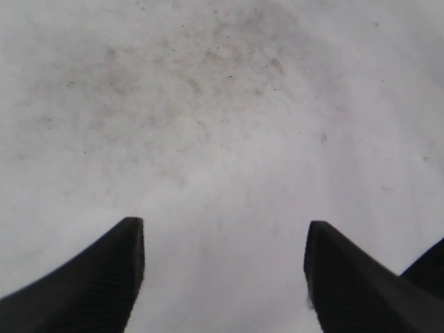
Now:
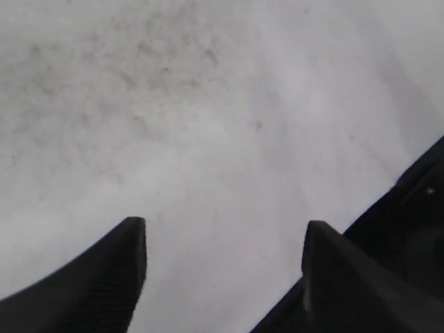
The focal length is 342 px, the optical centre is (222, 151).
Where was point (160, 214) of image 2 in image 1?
[219, 220]
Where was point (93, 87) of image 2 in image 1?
[161, 90]
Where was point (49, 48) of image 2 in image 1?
[124, 52]
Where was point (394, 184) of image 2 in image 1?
out of view
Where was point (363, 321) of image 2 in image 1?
on the gripper
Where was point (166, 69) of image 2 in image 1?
[232, 76]
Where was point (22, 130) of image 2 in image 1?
[95, 127]
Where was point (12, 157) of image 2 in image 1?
[84, 153]
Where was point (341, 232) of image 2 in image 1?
[412, 260]
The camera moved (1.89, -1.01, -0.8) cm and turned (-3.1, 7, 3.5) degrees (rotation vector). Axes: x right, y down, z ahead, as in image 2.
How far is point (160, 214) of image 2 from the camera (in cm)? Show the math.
Match in image 1: (219, 220)
Lens distortion: small
Corrected for the turn = (219, 220) rotated by (3.1, -7, -3.5) degrees = (181, 203)
Shift in x = 181 - 160 = 21 px
Pixels from centre = 181 - 222 = -41 px
Depth = (focal length · move right - pixels from centre · move ahead) / shift = (342 · 1.89 - (-41) · (-0.8)) / 21 = (646.38 - 32.8) / 21 = 613.58 / 21 = 29.2 cm
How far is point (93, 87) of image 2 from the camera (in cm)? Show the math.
Match in image 1: (161, 90)
Lens distortion: small
Corrected for the turn = (161, 90) rotated by (3.1, -7, -3.5) degrees = (111, 74)
Shift in x = 111 - 93 = 18 px
Pixels from centre = 111 - 222 = -111 px
Depth = (focal length · move right - pixels from centre · move ahead) / shift = (342 · 1.89 - (-111) · (-0.8)) / 18 = (646.38 - 88.8) / 18 = 557.58 / 18 = 31.0 cm
